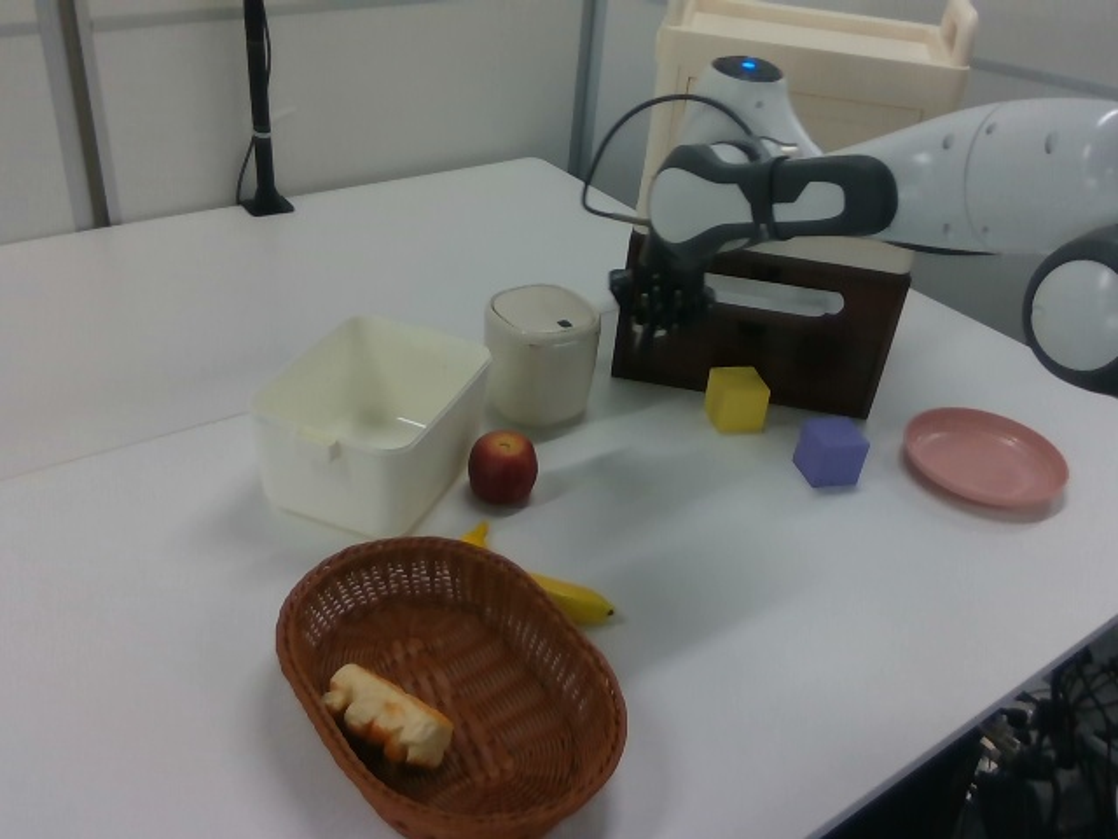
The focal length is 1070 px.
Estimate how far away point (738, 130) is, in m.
0.997
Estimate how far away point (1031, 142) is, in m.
0.720
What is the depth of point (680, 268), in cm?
112.2
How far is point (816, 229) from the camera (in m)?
0.840
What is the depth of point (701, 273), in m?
1.140
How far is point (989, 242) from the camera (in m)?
0.774
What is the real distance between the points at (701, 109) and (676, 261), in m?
0.170
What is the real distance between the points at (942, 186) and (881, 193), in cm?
4.3
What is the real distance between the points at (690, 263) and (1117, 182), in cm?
48.6
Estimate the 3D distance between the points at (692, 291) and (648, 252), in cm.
7.6
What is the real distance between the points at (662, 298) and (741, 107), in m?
0.259
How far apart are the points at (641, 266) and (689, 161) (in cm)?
23.9
